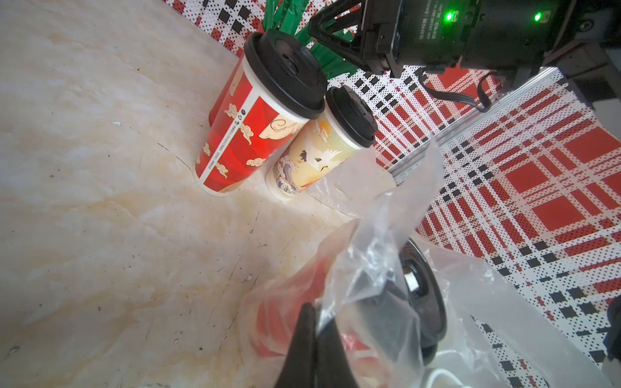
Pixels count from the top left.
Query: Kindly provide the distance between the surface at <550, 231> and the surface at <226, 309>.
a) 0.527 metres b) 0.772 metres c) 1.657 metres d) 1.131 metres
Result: b
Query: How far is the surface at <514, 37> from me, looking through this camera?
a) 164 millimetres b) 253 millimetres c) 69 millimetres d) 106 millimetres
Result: a
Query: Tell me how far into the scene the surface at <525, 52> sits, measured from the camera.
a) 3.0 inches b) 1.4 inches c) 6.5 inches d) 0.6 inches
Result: c
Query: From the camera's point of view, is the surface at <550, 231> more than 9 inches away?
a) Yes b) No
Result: a
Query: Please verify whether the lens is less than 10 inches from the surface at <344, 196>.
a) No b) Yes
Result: a
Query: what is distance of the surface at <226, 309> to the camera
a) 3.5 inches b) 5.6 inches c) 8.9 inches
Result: c
